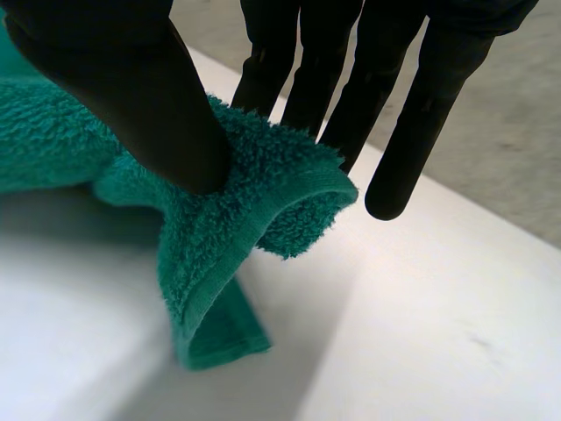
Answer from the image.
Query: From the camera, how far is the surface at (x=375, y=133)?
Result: Depth: 25.5 in.
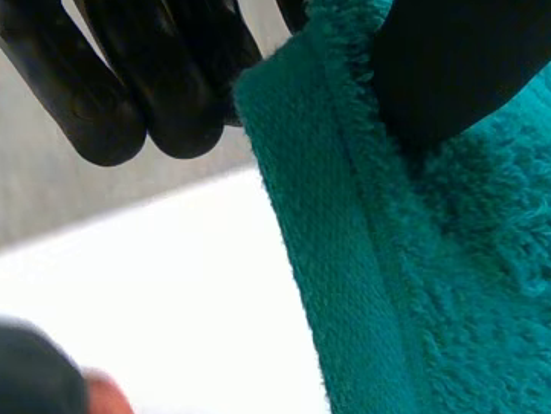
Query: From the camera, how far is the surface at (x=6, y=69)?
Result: Depth: 22.9 in.
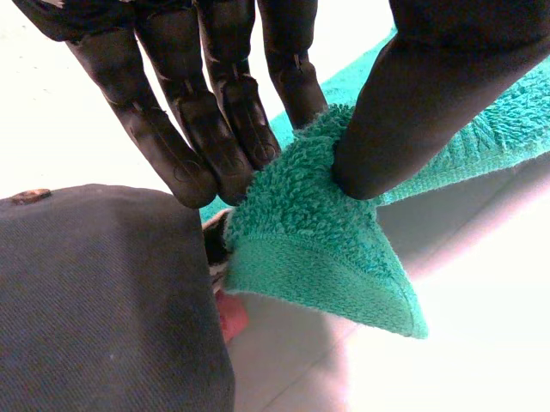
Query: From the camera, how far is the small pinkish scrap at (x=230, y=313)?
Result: Depth: 7.9 in.
